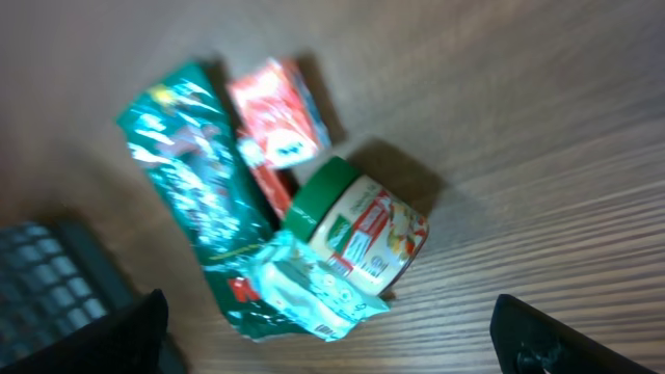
[request] How far forward until the jaws are level with the jar? Reply in plain English.
[reply] That'd be 10.9cm.
[request] If you want to line up with the jar, is it a left or a right move? Reply in plain English.
[reply] The jar? right.
